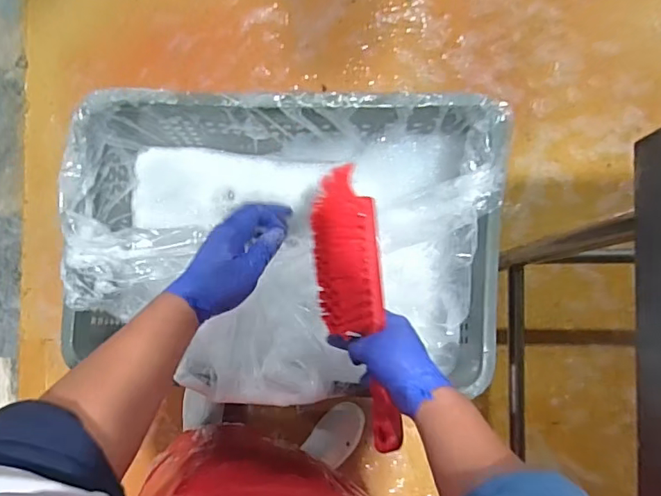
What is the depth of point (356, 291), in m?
0.502
